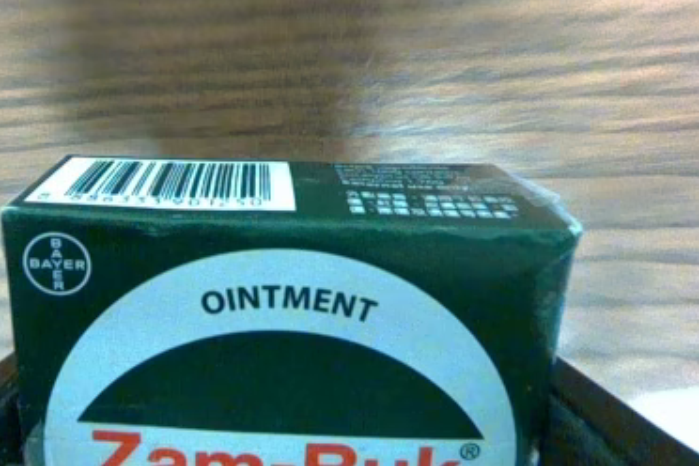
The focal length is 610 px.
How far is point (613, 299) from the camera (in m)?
0.149
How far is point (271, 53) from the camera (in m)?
0.136
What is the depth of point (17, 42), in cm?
13.6
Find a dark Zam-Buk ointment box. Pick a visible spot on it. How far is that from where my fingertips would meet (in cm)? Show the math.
Where the fingertips would meet: at (257, 364), depth ≈ 9.5 cm
Dark Zam-Buk ointment box: at (286, 316), depth ≈ 6.5 cm
Ahead = object depth − fingertip depth = 6.5 − 9.5 = -3.0 cm
Right of the fingertips ≈ 0.3 cm
Down from the fingertips ≈ -1.6 cm
Straight-line distance = √(ahead² + right² + down²) = √((-3.0)² + 0.3² + (-1.6)²) = 3.4 cm
